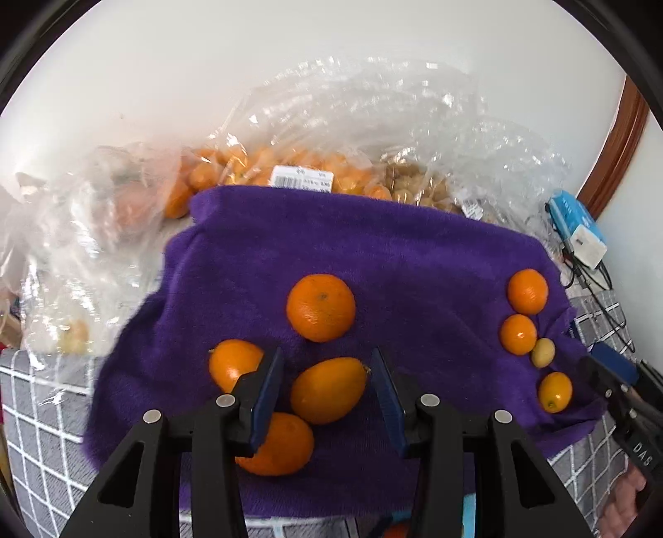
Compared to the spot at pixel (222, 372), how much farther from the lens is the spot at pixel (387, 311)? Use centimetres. 5.9 cm
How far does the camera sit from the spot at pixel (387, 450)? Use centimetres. 12.0 cm
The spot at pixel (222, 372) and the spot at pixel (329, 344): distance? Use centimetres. 6.6 cm
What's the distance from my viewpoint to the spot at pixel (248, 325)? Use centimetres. 14.5 cm
